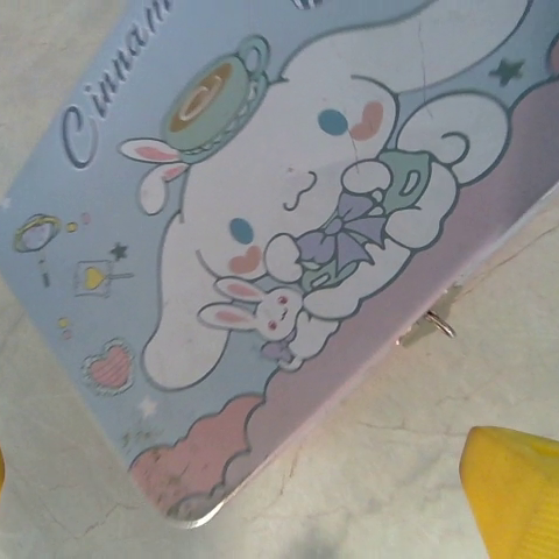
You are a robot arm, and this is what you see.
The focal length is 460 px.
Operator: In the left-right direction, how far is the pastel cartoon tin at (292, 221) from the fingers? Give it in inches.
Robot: right 0.6in
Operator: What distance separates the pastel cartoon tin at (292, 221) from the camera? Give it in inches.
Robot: 4.5in
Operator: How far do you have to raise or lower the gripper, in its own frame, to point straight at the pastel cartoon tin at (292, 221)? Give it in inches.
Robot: up 1.4in
